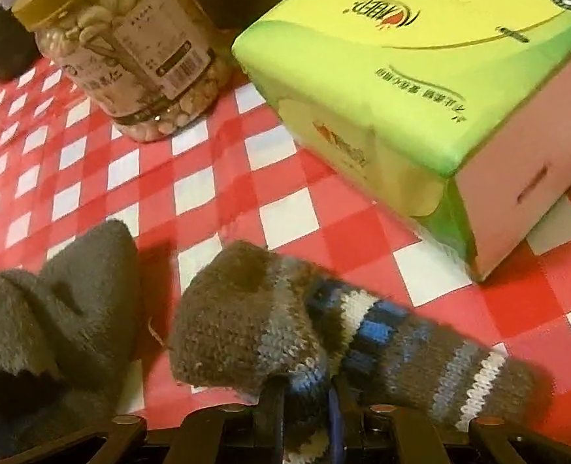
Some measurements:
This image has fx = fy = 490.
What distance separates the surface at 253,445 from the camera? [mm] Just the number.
93
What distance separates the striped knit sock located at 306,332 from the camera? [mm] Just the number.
139
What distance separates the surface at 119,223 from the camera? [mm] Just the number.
248
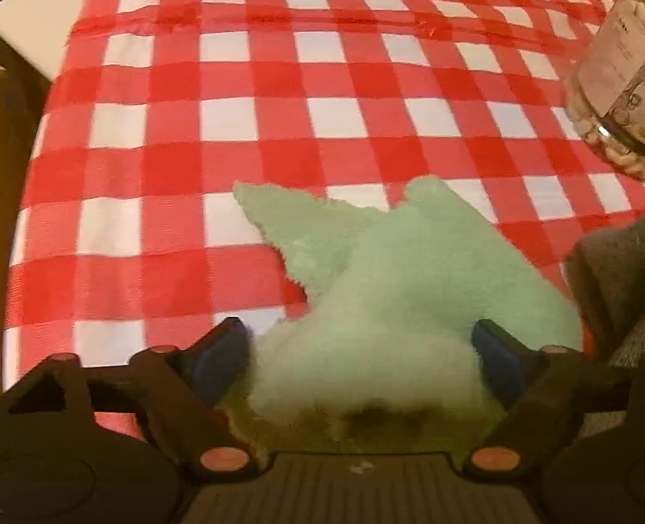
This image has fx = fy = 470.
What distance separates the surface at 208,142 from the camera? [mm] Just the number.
205
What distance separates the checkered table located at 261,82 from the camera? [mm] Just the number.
227
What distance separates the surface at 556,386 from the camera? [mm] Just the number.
79
